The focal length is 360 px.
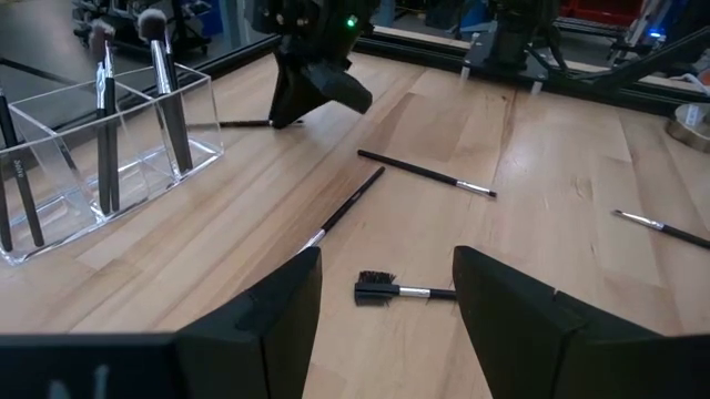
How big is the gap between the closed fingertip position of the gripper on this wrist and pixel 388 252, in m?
0.165

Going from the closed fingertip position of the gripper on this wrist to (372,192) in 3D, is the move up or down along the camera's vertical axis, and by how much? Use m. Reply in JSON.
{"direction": "up", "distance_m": 0.029}

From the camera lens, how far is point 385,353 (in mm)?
212

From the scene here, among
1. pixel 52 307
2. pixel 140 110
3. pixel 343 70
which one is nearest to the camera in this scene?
pixel 52 307

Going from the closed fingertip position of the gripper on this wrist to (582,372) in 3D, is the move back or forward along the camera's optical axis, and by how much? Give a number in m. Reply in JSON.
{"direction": "back", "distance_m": 0.055}

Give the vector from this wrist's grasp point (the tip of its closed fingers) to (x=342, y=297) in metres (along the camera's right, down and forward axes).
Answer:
(-0.021, 0.044, 0.130)

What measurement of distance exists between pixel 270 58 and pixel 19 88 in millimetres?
2586

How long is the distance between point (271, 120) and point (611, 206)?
1.174 feet

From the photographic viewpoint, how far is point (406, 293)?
0.243 m

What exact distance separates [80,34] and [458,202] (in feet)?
11.835

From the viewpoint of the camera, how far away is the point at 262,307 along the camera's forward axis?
6.8 cm

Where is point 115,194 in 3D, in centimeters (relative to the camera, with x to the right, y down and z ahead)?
(-19.0, -0.7, 28.0)

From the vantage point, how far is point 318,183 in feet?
1.094

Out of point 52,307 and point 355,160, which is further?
point 355,160

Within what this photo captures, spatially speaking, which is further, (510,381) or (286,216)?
(286,216)

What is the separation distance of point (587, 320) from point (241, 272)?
0.226m

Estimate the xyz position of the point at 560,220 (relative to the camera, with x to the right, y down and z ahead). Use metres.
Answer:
(0.178, 0.015, 0.313)

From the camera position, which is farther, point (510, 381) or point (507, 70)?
point (507, 70)

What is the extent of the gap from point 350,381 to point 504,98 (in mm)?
451

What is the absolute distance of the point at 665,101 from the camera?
487mm

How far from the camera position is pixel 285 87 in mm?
385

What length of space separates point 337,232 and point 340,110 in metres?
0.213

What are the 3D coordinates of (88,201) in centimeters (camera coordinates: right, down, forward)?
(-21.1, -0.1, 27.8)

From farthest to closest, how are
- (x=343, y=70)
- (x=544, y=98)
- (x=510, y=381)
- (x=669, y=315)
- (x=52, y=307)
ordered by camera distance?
(x=544, y=98) > (x=343, y=70) > (x=669, y=315) > (x=52, y=307) > (x=510, y=381)

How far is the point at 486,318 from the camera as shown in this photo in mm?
85

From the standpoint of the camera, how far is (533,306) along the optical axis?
0.068 meters

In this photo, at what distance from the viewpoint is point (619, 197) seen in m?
0.343
